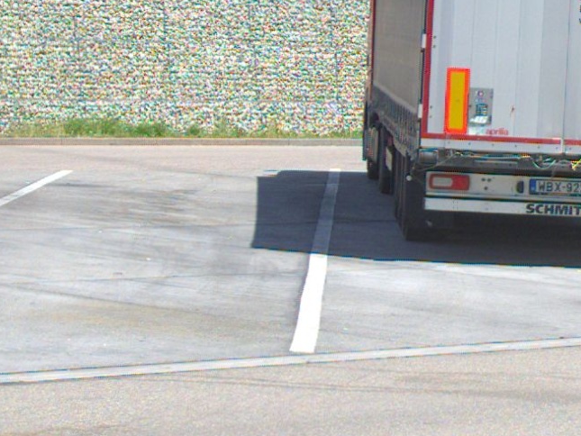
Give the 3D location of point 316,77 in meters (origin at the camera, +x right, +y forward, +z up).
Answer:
(0.46, 55.08, 2.50)

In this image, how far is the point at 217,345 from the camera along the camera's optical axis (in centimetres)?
1930

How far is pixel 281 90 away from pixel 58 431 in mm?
40372

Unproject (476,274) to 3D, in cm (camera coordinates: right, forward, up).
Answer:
(157, 2584, -47)

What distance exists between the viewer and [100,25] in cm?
5187

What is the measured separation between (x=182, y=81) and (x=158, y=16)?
118cm

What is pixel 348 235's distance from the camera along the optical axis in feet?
97.2

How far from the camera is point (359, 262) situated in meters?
26.3

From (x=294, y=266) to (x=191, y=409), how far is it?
10185mm

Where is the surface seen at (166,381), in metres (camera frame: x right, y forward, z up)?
(-0.69, 17.09, -0.90)

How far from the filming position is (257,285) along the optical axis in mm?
23597

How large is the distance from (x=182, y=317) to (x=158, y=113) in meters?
31.4

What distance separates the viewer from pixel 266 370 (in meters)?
17.9

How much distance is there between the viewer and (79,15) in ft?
169

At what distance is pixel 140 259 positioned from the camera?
2556 centimetres

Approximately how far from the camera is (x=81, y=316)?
68.3 feet

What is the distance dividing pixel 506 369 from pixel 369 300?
495cm
